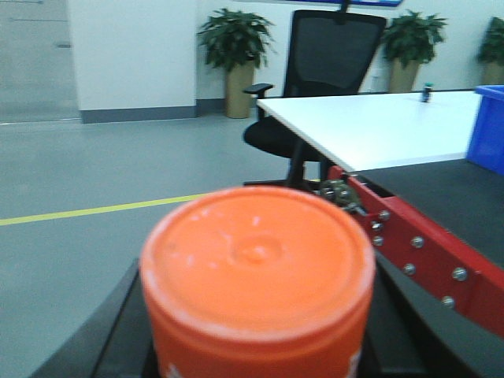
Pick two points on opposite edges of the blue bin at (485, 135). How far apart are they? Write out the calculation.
Real span ≈ 18.9 cm
Edges: (485, 86), (485, 168)
Apparent span = 168 - 86 = 82 px
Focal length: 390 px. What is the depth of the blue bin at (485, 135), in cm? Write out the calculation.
Depth = focal length * real span / apparent span = 390 * 18.9 / 82 = 89.9 cm
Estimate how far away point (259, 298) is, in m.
0.072
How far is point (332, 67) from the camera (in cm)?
215.5
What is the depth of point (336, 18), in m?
2.103
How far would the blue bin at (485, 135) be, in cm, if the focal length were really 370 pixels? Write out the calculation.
Depth = focal length * real span / apparent span = 370 * 18.9 / 82 = 85.3 cm
